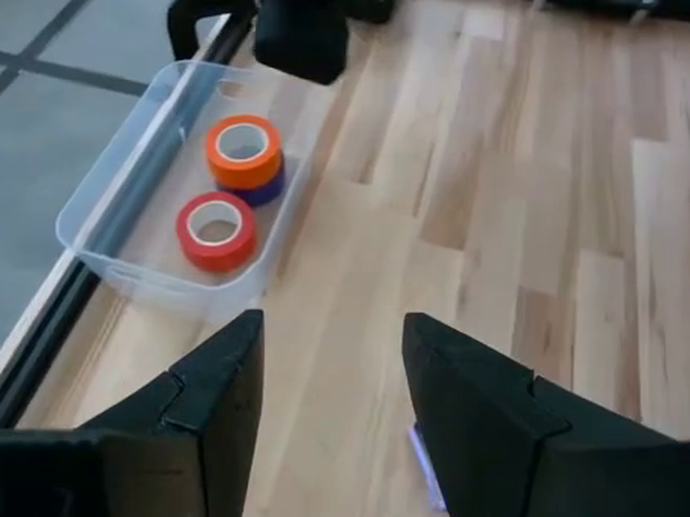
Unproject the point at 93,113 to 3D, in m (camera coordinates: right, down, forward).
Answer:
(-0.891, -0.515, 1.637)

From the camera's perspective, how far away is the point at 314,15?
0.318 meters

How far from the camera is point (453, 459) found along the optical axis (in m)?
0.085

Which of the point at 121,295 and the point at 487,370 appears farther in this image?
the point at 121,295

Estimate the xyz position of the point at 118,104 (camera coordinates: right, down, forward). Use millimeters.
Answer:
(-814, -553, 1665)

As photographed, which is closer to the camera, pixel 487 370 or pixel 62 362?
pixel 487 370

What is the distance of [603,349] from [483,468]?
1.149ft

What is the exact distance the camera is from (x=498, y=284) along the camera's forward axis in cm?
40.2

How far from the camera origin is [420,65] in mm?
539

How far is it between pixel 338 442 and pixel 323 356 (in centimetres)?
6.1

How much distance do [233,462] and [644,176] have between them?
50.5 centimetres

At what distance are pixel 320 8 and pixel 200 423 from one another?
0.322 m

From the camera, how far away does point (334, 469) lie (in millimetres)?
321

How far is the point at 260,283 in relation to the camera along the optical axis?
0.356m

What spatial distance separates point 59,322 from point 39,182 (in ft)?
4.536

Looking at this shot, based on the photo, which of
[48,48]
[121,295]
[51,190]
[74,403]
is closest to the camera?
[74,403]

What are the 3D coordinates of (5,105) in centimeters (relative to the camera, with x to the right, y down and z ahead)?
(-123.8, -55.7, 164.2)

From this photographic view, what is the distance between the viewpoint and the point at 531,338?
0.380 metres

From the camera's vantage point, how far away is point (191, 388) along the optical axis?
0.068 metres

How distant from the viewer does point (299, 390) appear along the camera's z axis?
346mm

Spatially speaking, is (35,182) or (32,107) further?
(32,107)

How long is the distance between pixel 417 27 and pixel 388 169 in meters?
0.221

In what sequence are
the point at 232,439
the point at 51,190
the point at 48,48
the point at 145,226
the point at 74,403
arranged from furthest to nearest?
the point at 48,48
the point at 51,190
the point at 145,226
the point at 74,403
the point at 232,439
